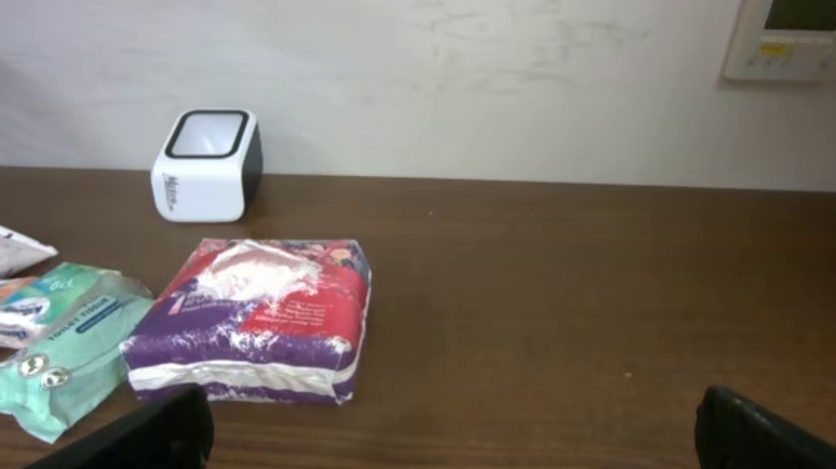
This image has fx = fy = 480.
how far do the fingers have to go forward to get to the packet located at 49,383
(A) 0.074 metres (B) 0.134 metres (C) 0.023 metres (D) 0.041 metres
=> (B)
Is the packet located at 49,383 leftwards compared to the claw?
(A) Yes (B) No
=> (A)
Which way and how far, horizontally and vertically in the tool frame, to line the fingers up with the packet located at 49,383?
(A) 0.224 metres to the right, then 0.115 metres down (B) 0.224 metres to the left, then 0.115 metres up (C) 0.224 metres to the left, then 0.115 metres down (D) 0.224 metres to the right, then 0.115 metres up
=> (C)
